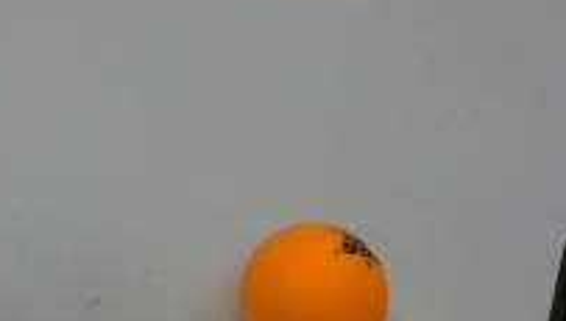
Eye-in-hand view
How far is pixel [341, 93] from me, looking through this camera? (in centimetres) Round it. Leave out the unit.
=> 26
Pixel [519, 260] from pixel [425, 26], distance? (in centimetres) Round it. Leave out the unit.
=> 14
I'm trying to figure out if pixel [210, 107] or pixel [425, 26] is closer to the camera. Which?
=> pixel [210, 107]
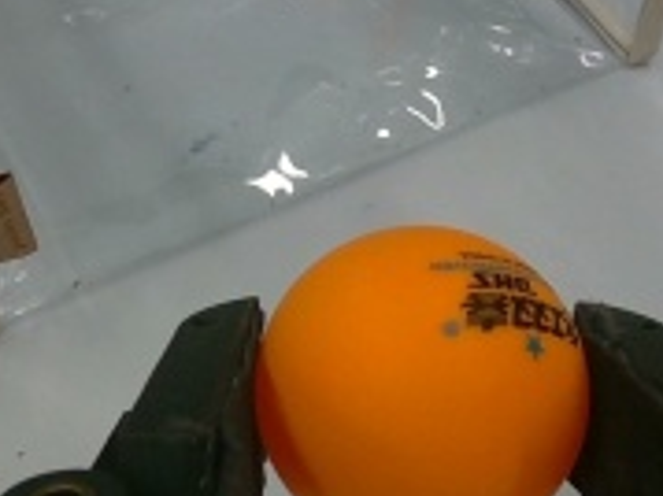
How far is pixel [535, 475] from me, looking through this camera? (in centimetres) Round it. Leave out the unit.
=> 8
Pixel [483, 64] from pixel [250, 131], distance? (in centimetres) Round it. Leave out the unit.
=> 9
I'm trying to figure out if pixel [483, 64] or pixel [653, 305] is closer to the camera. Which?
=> pixel [653, 305]
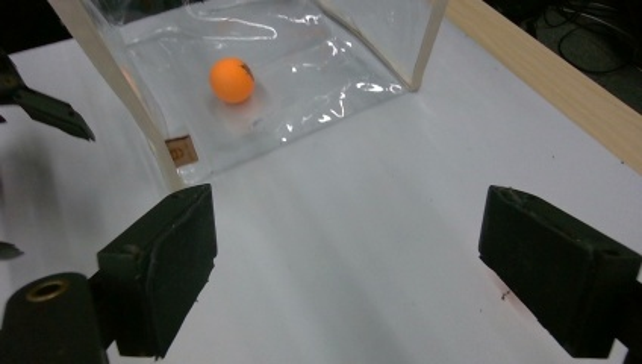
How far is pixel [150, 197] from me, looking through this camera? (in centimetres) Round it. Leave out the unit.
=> 27
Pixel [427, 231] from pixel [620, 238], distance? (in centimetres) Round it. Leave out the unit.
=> 15
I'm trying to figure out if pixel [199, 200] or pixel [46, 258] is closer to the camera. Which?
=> pixel [199, 200]
